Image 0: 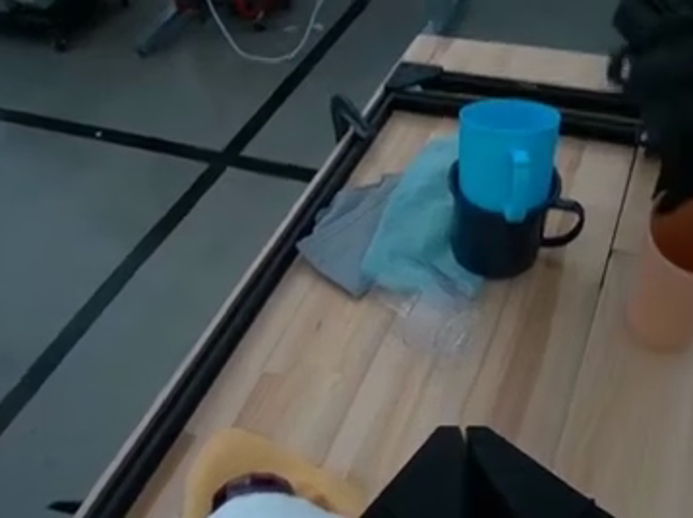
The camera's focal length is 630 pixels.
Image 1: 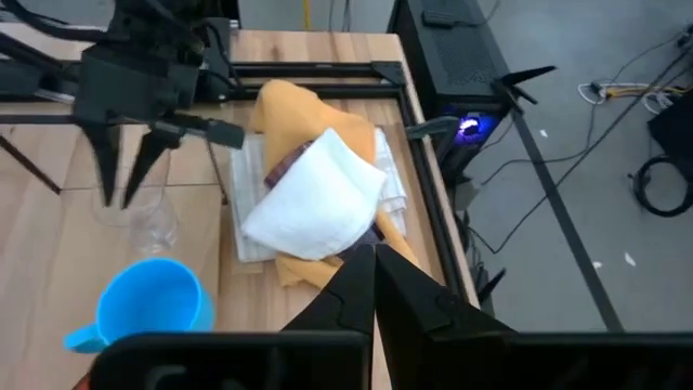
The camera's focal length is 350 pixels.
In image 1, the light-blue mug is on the left.
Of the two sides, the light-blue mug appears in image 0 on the right.
